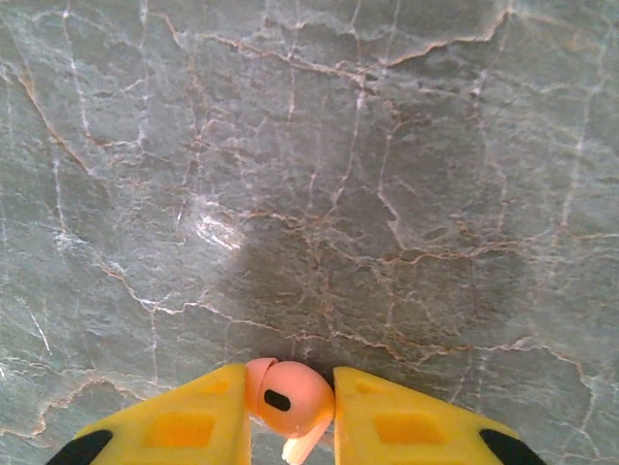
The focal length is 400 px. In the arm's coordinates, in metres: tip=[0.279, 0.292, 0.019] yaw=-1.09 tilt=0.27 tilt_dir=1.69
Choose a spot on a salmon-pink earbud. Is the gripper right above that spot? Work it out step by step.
Salmon-pink earbud: at (287, 395)
Spot straight below the gripper: (295, 386)
Gap right in the picture ≈ 0.001 m
Gap up in the picture ≈ 0.005 m, after correcting for the viewing angle (in raw pixels, the point is below the landing spot)
Picture right, in the arm's axes = (cos(yaw), sin(yaw)) = (cos(-1.09), sin(-1.09)) = (0.462, -0.887)
Picture up, in the arm's axes = (-sin(yaw), cos(yaw)) = (0.887, 0.462)
Move = gap right × picture right + gap up × picture up = 0.001 × (0.462, -0.887) + 0.005 × (0.887, 0.462) = (0.005, 0.001) m
New position = tip + move = (0.279, 0.292) + (0.005, 0.001) = (0.284, 0.293) m
Length of the move = √(0.005² + 0.001²) = 0.005 m
Lined up (within 0.02 m)? 0.005 < 0.02, so yes
